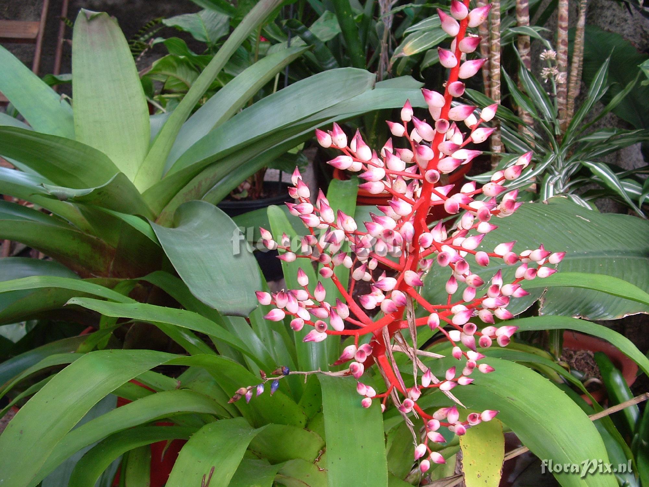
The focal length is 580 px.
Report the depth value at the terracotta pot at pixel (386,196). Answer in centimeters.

100.7 centimeters

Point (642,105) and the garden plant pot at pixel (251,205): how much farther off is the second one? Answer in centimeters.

16.6 centimeters

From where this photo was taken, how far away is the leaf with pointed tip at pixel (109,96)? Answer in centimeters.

79.1 centimeters

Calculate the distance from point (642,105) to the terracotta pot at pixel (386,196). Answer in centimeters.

42.5 centimeters

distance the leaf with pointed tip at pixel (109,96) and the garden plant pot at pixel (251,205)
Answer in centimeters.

34.6 centimeters

